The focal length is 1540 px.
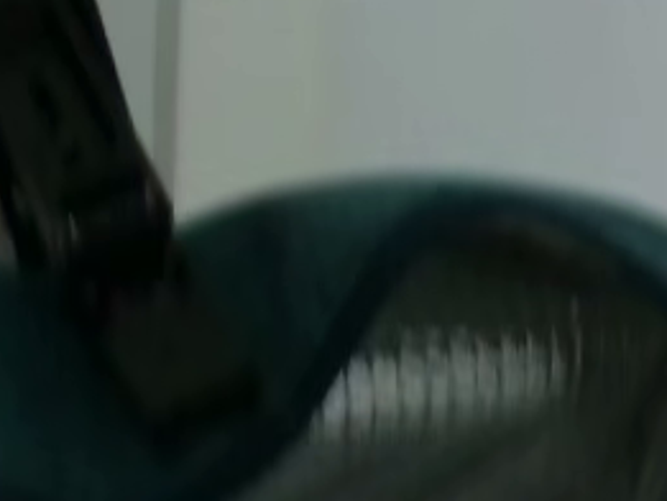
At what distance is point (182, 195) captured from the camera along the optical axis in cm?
129.4

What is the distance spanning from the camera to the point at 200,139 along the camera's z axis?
123.9 centimetres

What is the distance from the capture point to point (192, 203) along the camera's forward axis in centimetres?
127.2

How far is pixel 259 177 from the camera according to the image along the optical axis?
3.690ft

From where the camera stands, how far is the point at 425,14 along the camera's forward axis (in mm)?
883

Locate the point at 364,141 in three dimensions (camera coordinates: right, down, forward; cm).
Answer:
(1.9, -6.8, 96.1)

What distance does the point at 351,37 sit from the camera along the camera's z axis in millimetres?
969

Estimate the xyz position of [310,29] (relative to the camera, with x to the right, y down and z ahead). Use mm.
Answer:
(-15, -147, 1028)

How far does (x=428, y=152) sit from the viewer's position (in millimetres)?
887

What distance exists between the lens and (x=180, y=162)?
129.5 cm

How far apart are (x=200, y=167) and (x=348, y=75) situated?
0.29m

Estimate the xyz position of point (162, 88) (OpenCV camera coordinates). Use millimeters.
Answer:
(-151, -143, 1354)

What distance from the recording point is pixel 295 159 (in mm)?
1062
